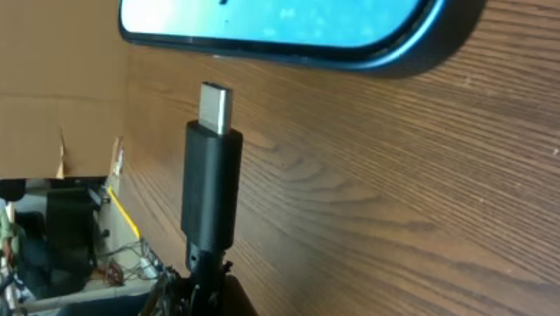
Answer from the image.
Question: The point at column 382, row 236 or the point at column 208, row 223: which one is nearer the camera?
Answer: point at column 208, row 223

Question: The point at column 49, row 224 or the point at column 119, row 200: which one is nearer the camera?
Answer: point at column 119, row 200

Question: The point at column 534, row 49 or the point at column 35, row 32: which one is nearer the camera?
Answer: point at column 534, row 49

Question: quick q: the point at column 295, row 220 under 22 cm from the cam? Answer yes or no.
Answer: No.

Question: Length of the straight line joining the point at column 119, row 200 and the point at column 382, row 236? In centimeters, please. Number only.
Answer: 64

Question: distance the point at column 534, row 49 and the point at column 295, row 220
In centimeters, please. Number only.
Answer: 25

